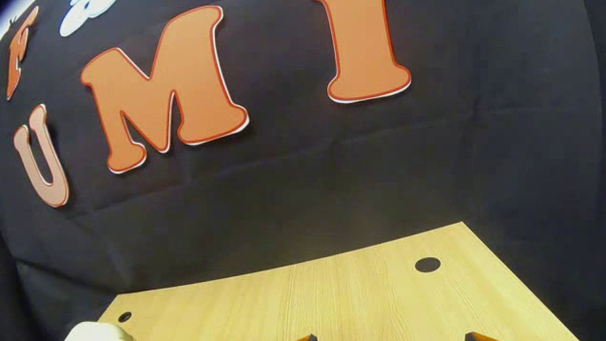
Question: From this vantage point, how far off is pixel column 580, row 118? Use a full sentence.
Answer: Pixel column 580, row 118 is at a depth of 16.9 in.

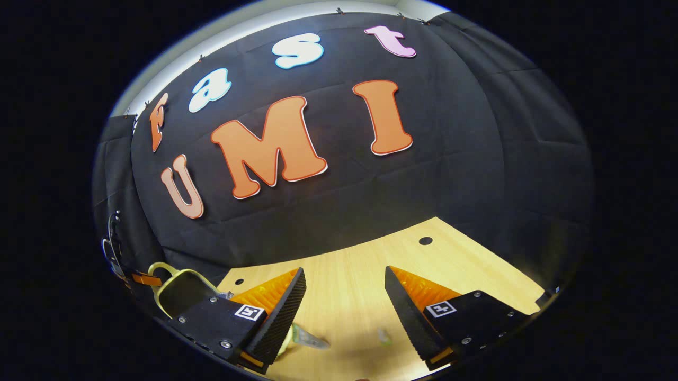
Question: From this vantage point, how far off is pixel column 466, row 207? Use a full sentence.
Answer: Pixel column 466, row 207 is at a depth of 24.9 in.

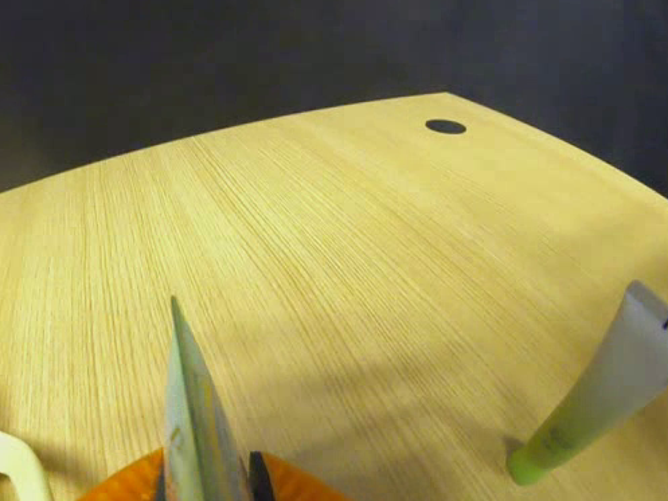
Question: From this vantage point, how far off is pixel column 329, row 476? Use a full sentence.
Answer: Pixel column 329, row 476 is at a depth of 7.5 in.

